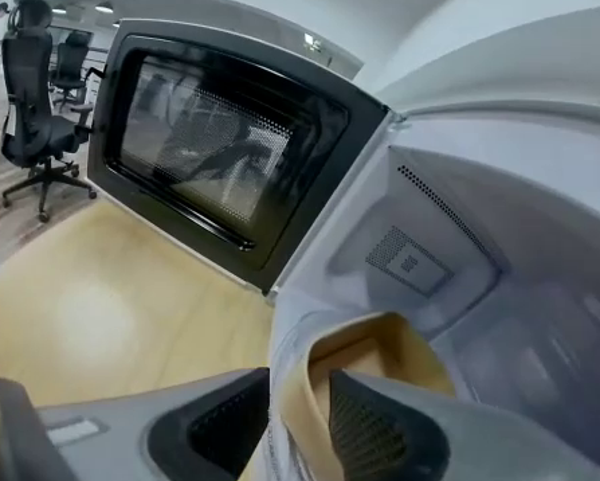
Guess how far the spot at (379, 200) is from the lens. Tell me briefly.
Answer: Around 18.6 cm.
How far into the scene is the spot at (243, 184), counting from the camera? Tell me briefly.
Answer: It's roughly 22.3 cm from the lens.
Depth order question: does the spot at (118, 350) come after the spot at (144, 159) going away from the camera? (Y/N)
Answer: N
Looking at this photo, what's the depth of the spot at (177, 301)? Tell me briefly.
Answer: Roughly 20.6 cm.
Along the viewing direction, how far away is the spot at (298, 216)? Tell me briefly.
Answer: The depth is 21.2 cm.
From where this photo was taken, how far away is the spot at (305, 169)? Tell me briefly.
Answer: Looks like 19.8 cm.
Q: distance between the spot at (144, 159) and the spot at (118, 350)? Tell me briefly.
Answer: It's about 22.8 cm.
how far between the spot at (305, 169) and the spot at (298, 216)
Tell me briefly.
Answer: roughly 4.7 cm
